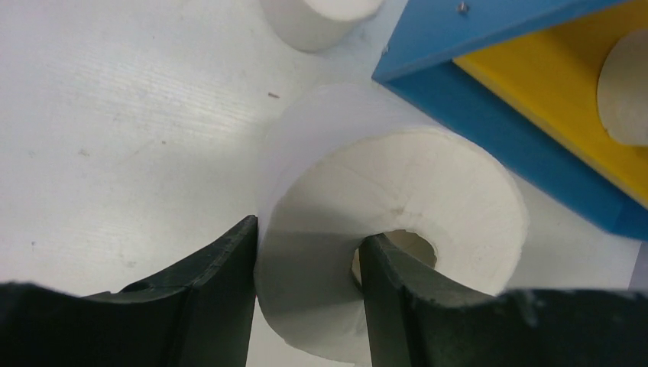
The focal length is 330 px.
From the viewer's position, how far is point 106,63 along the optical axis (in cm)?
31.1

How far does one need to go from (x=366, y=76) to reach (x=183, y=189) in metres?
0.244

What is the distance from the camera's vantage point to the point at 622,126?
12.19 inches

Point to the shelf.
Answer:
(489, 99)

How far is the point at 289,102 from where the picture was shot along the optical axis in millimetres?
371

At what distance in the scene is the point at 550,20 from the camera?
0.189 meters

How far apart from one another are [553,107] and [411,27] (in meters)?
0.162

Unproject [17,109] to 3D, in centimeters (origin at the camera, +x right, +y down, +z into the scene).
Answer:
(-27.5, -7.0, 29.5)

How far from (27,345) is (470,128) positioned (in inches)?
18.66

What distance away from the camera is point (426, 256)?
0.436ft

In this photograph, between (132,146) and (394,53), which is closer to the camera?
(132,146)

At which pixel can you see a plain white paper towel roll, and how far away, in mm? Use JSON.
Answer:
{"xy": [397, 191], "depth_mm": 113}

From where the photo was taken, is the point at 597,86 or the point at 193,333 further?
the point at 597,86

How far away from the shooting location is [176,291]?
6.8cm

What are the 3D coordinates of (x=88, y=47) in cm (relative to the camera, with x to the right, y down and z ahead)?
(-21.9, -13.1, 30.5)

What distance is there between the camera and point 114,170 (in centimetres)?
32.5

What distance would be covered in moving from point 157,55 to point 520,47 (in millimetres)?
336

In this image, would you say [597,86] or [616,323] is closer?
[616,323]

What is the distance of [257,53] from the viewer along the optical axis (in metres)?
0.353
